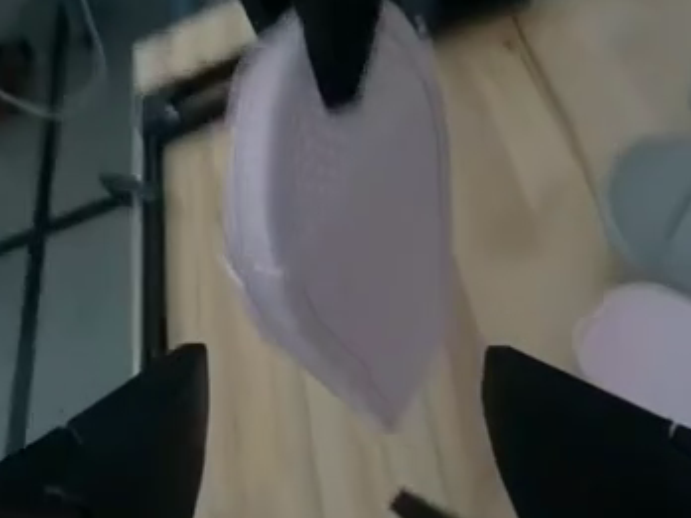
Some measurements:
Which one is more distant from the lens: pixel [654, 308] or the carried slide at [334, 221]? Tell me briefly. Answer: Pixel [654, 308] is farther.
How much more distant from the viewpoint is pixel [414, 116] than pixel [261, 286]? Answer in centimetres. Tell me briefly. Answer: 4.4 cm.
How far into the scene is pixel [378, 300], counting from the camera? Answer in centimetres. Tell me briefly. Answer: I'd estimate 24.8 cm.
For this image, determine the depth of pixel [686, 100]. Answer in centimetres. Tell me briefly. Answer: About 52.3 cm.
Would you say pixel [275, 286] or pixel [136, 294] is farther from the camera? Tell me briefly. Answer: The farther one is pixel [136, 294].
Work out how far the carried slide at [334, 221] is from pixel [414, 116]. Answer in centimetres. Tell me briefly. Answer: roughly 5.8 cm
